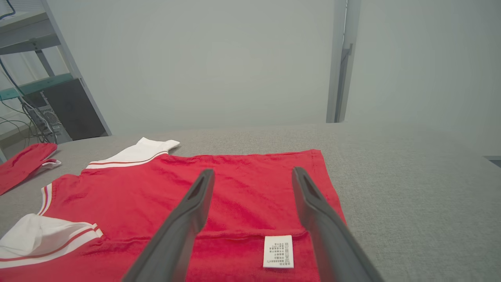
<question>The small white care label width?</question>
<answer>2.6 centimetres</answer>
<question>What's the distance between the small white care label and the red garment?</question>
<answer>8.2 centimetres</answer>
<question>In terms of depth, which comes first from the camera: the red garment or the small white care label?</question>
<answer>the small white care label</answer>
